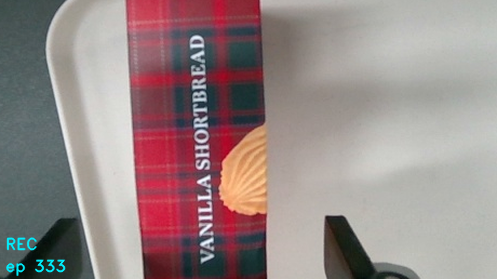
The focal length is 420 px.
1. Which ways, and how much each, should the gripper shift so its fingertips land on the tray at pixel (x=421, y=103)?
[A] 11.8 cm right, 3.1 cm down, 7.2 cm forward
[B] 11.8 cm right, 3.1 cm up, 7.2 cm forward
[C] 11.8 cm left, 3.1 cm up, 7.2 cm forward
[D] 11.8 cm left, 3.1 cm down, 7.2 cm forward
B
